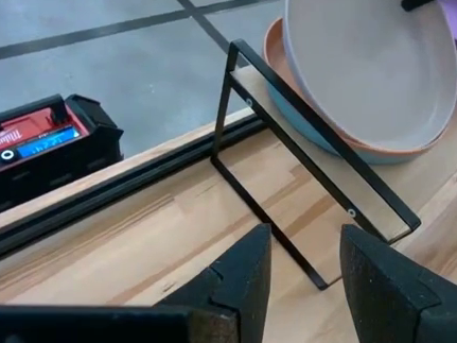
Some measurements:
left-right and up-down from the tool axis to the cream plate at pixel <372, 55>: Right 8 centimeters, up 6 centimeters.
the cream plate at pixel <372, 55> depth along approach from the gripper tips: 24 centimeters.
